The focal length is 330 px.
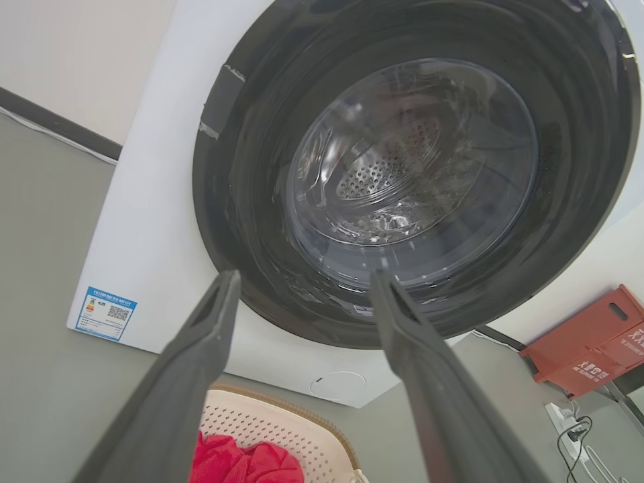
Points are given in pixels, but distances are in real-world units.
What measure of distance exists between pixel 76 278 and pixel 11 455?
0.917 ft

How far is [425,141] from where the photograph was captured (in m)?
0.393

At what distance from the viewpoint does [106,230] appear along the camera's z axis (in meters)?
0.374

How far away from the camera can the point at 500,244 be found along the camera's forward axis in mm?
440

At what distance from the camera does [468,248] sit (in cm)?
46.1

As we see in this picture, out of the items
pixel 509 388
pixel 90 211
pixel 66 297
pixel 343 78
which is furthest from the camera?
pixel 509 388

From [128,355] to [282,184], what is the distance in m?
0.410

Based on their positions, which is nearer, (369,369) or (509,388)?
(369,369)

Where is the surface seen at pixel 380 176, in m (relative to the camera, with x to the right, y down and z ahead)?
(0.073, -0.084, 0.418)

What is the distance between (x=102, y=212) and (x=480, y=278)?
483mm

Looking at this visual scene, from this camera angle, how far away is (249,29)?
25.6 cm

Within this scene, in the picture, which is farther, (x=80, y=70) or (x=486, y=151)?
(x=80, y=70)

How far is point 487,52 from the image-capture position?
0.298 meters

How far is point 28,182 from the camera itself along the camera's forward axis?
2.075ft

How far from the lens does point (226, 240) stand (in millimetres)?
367

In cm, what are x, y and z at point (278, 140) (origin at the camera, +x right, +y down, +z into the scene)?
(-4.4, -9.9, 31.6)

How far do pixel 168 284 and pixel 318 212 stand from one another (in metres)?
0.226

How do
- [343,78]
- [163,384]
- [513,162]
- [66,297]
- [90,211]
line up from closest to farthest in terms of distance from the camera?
[163,384], [343,78], [513,162], [66,297], [90,211]

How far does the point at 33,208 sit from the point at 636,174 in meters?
0.967

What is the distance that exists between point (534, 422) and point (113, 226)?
1337 mm

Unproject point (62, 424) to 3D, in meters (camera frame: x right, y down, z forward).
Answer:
(-0.347, 0.246, 0.415)

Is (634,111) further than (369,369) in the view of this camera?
No

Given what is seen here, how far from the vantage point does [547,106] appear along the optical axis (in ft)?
1.086
